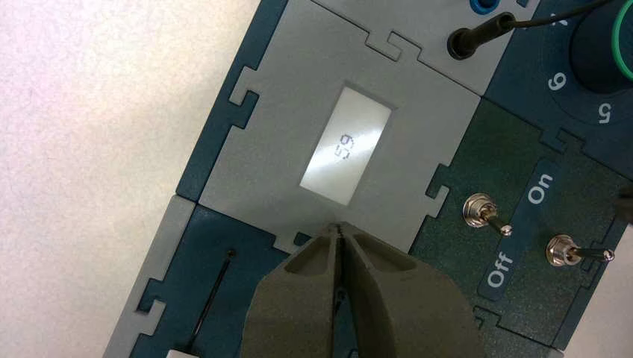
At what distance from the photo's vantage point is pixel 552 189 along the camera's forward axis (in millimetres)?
163

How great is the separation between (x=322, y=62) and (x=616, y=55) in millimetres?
126

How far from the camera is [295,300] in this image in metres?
0.074

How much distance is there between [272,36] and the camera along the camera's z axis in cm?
13.4

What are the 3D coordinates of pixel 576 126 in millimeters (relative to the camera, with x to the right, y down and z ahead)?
(132, -27, 162)

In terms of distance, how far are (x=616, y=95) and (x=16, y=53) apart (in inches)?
10.62

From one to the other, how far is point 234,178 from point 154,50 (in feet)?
0.197

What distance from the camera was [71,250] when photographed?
0.131 metres

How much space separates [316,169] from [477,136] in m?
0.079

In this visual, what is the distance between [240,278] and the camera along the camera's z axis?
0.469 feet

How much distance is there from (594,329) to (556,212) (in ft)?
0.244

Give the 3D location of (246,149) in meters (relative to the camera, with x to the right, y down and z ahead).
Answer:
(-0.029, -0.013, 0.138)

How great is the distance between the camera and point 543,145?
6.30 inches

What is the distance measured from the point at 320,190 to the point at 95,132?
0.311ft

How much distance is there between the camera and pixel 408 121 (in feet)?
0.487

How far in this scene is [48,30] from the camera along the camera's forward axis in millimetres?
123

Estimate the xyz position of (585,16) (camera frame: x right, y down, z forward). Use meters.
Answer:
(0.130, -0.079, 0.154)

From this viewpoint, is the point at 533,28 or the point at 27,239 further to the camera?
the point at 533,28

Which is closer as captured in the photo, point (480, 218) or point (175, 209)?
point (175, 209)

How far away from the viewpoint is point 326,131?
0.469ft
